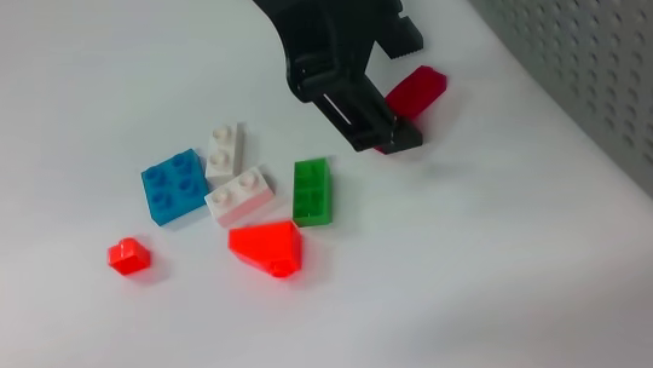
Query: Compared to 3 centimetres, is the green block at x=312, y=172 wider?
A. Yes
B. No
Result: B.
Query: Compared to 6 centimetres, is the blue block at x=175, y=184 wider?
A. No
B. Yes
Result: A.
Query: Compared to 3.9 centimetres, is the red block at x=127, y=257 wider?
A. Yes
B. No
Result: B.
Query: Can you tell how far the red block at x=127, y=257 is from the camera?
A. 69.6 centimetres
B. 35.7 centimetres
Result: B.
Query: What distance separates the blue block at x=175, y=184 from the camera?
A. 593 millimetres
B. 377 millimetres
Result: B.
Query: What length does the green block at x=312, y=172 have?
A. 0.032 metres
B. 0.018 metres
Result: A.
